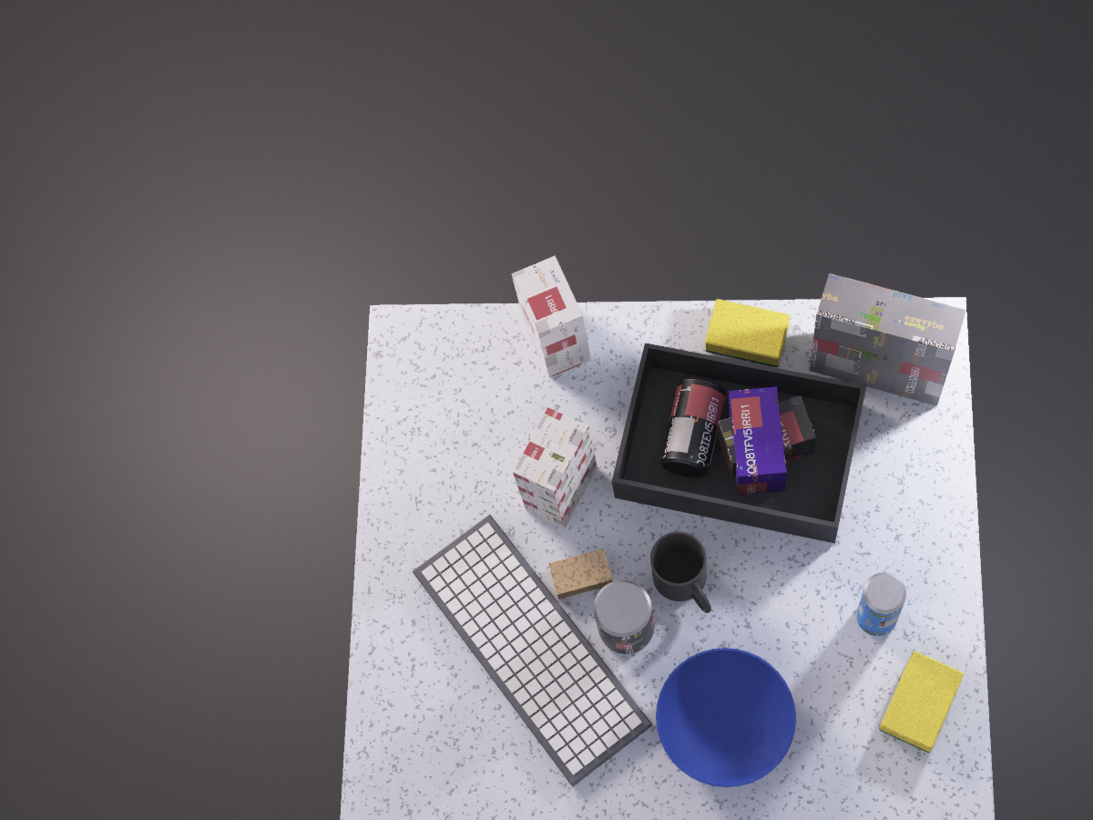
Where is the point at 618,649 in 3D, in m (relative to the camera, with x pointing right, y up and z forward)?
(0.093, -0.310, 2.442)

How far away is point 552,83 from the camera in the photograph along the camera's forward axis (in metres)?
3.703

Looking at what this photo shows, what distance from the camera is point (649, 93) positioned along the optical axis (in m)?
3.676

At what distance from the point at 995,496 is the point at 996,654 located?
0.940 ft

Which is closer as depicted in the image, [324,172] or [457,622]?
[457,622]

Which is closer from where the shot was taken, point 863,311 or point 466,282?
point 863,311

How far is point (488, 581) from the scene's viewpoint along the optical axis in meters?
2.500

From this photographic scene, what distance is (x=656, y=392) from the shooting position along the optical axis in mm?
2583

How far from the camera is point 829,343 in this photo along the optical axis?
2.460 metres

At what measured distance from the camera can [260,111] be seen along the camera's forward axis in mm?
3739

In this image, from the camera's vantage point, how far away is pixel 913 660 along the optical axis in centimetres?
240.1

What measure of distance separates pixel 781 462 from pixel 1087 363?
118.9cm

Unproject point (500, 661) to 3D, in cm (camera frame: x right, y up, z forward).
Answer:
(-6.0, -32.9, 246.3)

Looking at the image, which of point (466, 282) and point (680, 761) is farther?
point (466, 282)

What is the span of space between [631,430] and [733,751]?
0.444 meters

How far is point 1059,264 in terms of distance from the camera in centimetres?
348.2

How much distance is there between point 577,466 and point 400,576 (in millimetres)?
297
